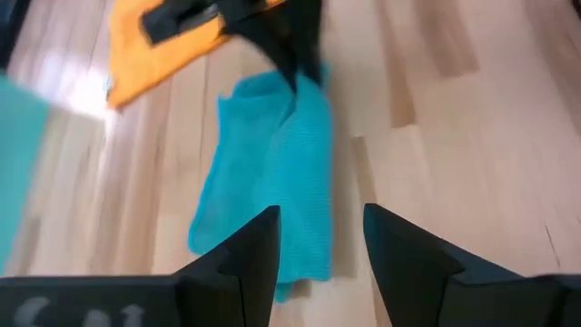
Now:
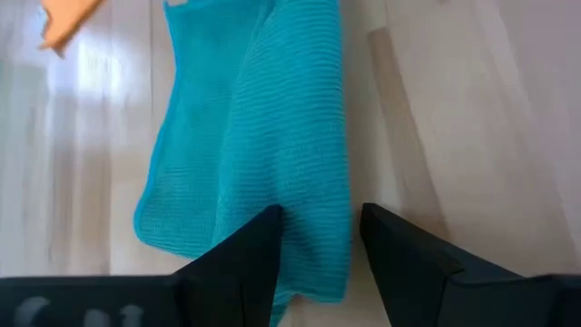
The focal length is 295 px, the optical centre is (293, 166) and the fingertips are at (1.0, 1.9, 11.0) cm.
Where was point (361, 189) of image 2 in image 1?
[342, 229]
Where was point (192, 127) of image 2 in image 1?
[231, 178]
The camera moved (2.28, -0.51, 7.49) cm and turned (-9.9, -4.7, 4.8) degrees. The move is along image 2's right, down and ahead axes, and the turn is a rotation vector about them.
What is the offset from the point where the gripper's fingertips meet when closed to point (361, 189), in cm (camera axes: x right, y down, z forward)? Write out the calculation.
Match in image 1: (342, 229)
Lens distortion: small, but the shift is too small to rely on once the turn is undone
Depth by eye ≈ 10.5 cm
Right of the camera = (x - centre x) · depth / focal length = (361 - 293) · 10.5 / 295 = 2.4 cm
Down from the camera = (y - centre y) · depth / focal length = (189 - 166) · 10.5 / 295 = 0.8 cm
From the fingertips = (right, down, depth) - fingertips = (2.4, 0.8, 10.5) - (1.0, 1.9, 11.0) = (1.4, -1.1, -0.5) cm
If I closed now, would that point be between the fingertips? maybe
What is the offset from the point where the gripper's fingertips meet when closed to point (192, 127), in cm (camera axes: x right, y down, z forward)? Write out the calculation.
Match in image 1: (231, 178)
Lens distortion: small
Corrected for the turn = (231, 178) rotated by (9.9, 4.7, -4.8) degrees = (255, 131)
Parallax in x = 255 - 192 = 63 px
Pixels from centre = 255 - 293 = -38 px
Depth = (focal length · move right - pixels from centre · move ahead) / parallax = (295 · 2.28 - (-38) · 7.49) / 63 = (672.6 - (-284.62)) / 63 = 957.22 / 63 = 15.2 cm
Right of the camera = (x - centre x) · depth / focal length = (192 - 293) · 15.2 / 295 = -5.2 cm
Down from the camera = (y - centre y) · depth / focal length = (127 - 166) · 15.2 / 295 = -2.0 cm
From the fingertips = (right, down, depth) - fingertips = (-5.2, -2.0, 15.2) - (1.0, 1.9, 11.0) = (-6.2, -3.9, 4.2) cm
If I closed now, would that point be between the fingertips? no
